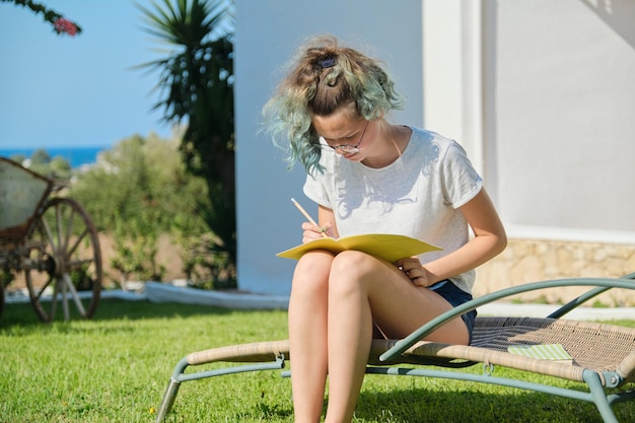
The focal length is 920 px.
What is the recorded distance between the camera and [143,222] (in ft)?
38.4

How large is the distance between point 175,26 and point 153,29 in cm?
56

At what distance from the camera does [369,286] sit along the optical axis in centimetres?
262

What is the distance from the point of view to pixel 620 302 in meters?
6.46

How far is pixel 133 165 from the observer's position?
24.2m

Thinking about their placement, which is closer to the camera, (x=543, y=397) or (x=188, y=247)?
(x=543, y=397)

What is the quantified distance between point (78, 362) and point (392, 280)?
228 centimetres

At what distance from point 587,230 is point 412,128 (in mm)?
4284

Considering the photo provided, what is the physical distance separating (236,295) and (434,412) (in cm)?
494

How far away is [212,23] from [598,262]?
19.6ft

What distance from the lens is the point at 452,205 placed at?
2.90 m

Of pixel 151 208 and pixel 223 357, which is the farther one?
pixel 151 208

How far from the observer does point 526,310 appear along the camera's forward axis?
6.32 meters

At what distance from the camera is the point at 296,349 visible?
264cm

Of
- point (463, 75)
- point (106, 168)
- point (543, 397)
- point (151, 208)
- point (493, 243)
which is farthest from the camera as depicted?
point (106, 168)

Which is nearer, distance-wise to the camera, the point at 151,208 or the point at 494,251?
the point at 494,251

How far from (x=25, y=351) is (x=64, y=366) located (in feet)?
2.12

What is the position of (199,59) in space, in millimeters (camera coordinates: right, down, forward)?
(-1370, -1763, 10695)

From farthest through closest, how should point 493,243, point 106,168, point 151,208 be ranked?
point 106,168
point 151,208
point 493,243

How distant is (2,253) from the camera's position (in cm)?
629

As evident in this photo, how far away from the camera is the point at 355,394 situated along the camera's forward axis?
8.40 feet

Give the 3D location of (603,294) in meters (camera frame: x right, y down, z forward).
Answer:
(2.05, 0.60, 6.62)

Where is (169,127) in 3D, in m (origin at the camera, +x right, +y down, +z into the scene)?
(-1.80, -1.03, 11.26)
